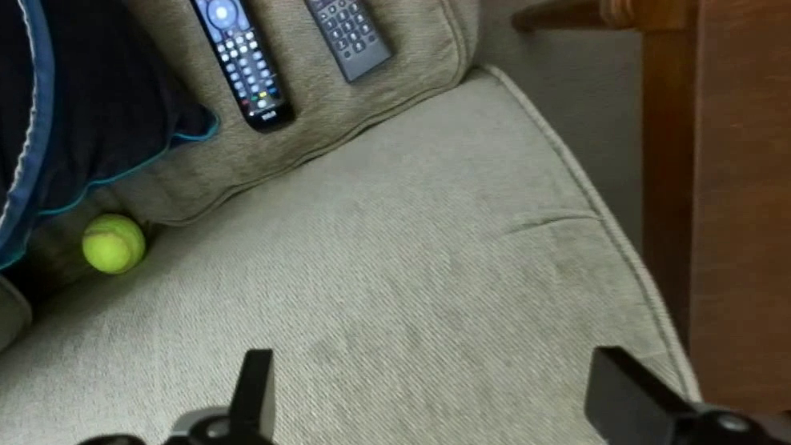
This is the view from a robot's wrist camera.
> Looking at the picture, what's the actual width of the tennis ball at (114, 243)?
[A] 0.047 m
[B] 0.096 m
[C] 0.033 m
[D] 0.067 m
D
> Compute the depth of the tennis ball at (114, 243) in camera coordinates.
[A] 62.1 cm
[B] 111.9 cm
A
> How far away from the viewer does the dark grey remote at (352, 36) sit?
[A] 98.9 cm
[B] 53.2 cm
B
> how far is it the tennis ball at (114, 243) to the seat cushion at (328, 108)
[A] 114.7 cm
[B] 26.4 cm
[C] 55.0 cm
B
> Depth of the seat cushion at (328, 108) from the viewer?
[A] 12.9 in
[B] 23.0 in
B
